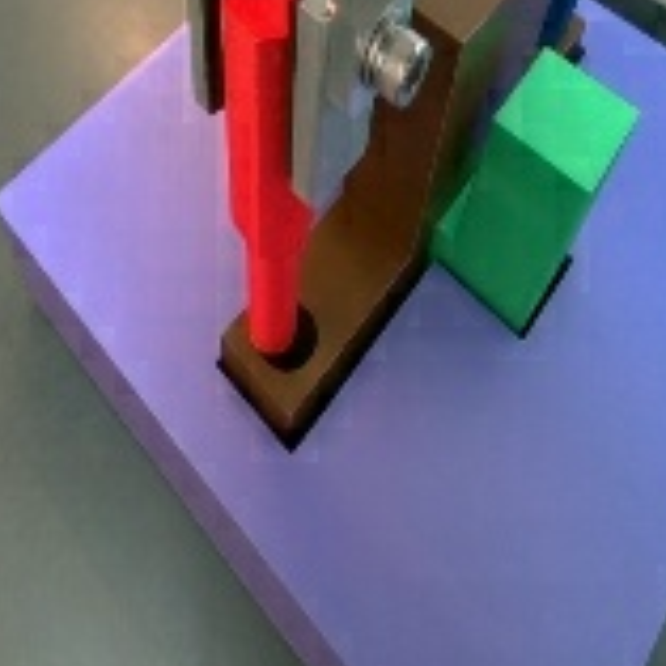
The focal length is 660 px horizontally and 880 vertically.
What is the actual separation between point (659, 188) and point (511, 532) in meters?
0.120

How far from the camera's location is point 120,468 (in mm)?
253

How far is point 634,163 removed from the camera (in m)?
0.261

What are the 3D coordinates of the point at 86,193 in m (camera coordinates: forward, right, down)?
(0.234, -0.091, -0.039)

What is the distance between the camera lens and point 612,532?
207 mm

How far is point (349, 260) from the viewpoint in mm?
221

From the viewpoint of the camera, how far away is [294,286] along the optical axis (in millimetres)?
187

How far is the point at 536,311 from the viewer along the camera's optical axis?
9.10 inches

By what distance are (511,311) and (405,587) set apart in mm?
76

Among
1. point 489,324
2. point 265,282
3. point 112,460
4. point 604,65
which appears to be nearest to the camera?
point 265,282

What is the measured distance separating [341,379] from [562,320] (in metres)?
0.075

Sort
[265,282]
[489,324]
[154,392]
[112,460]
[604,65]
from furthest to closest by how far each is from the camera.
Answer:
[604,65], [112,460], [489,324], [154,392], [265,282]

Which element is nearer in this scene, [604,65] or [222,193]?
[222,193]

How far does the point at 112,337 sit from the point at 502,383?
0.127 metres

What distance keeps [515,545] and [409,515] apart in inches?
1.19

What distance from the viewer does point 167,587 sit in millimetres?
239

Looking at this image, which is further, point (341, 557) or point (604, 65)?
point (604, 65)

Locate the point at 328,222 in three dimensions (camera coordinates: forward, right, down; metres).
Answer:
(0.227, -0.002, -0.028)

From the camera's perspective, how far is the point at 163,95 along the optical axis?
10.03 inches

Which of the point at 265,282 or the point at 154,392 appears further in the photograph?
the point at 154,392

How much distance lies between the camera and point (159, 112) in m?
0.251

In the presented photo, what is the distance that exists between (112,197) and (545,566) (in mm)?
168

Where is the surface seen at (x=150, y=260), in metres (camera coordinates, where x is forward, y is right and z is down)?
(0.226, -0.064, -0.019)
